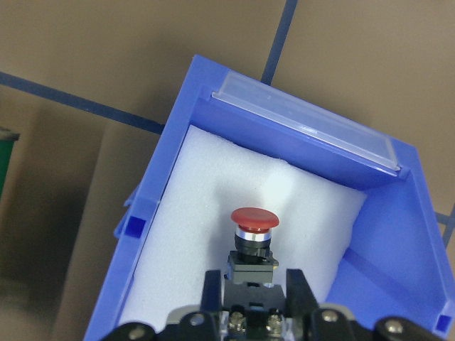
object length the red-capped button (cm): 4
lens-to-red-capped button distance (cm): 25
